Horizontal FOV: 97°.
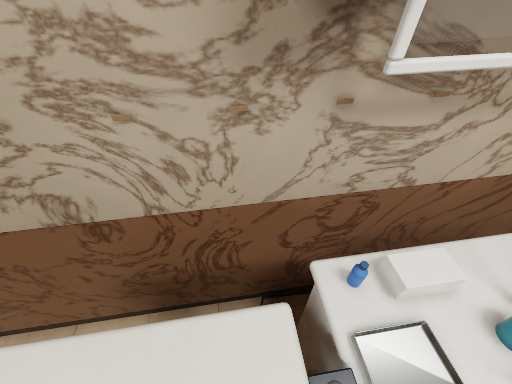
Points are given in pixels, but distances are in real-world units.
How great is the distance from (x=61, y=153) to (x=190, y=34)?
494mm

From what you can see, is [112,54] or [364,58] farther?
[364,58]

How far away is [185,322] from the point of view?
630 millimetres

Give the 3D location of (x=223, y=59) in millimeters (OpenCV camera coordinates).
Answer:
(-77, -314, 538)

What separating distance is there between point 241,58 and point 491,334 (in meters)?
1.013

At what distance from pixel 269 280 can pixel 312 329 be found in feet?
1.548

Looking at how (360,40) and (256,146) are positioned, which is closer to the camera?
(360,40)

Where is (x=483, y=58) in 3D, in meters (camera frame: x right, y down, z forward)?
(0.514, -0.302, 0.513)

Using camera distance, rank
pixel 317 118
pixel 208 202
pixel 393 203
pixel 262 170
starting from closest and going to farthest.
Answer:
pixel 317 118, pixel 262 170, pixel 208 202, pixel 393 203

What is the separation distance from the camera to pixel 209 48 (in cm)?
51.9

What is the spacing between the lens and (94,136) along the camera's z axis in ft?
2.046

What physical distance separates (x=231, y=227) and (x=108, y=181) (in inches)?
19.17

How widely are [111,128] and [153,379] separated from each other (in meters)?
0.641

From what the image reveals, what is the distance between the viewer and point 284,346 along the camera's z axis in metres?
0.587

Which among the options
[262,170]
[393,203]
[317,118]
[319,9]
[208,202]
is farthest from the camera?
[393,203]

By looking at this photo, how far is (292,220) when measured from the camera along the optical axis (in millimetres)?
1016

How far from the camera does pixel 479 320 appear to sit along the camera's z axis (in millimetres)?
670

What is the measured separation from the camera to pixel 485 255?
81.9 cm

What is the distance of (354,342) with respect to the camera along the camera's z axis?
2.026ft

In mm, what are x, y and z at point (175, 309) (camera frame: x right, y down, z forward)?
(-537, 784, 1514)

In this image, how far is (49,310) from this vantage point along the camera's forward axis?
4.199 ft

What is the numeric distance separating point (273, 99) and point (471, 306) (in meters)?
0.865

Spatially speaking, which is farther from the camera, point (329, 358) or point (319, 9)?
point (329, 358)
